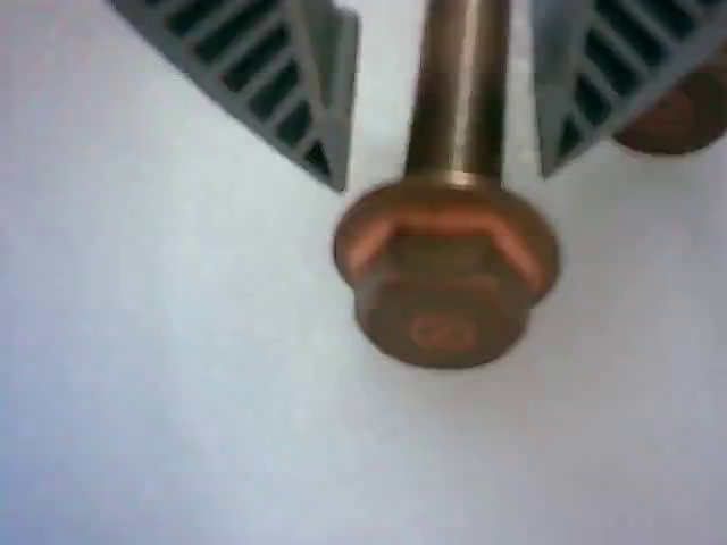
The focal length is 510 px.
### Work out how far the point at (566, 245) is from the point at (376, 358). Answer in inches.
2.6 inches

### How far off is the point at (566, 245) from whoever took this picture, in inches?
5.8 inches

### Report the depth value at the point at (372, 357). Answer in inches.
6.4 inches

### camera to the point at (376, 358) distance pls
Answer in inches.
6.4 inches

